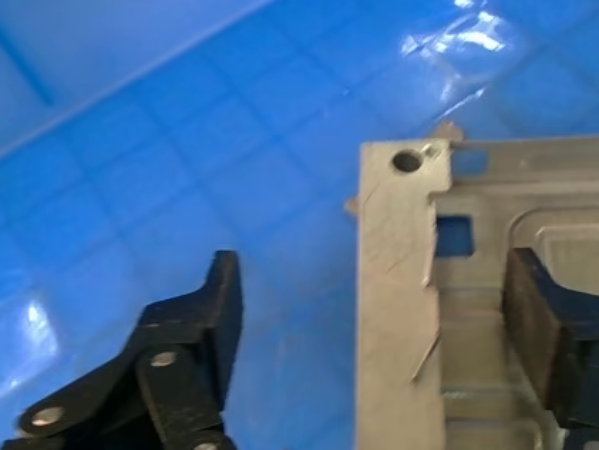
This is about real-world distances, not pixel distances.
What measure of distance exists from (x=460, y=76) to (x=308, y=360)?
0.474 feet

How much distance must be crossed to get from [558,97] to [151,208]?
178 millimetres

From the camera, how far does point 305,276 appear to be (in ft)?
0.770

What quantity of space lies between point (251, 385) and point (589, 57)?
19.8 centimetres

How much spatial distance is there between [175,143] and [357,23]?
0.106 m

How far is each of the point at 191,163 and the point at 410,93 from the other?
0.102 meters

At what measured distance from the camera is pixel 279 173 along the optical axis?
0.264 m

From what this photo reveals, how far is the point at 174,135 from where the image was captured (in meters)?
0.289

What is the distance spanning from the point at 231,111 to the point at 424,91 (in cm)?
8.9

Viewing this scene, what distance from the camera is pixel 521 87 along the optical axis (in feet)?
0.862

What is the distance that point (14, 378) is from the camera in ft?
0.779

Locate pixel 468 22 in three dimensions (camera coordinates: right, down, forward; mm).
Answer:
(80, -95, 290)

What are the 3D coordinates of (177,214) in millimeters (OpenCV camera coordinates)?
(-51, -4, 264)

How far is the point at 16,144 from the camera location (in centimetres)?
30.8

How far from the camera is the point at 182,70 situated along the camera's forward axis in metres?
0.313

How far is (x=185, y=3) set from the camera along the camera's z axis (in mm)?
304

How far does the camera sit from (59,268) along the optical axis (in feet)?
0.860

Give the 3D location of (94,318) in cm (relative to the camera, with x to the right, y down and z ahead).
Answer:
(-8.0, 3.7, 24.4)
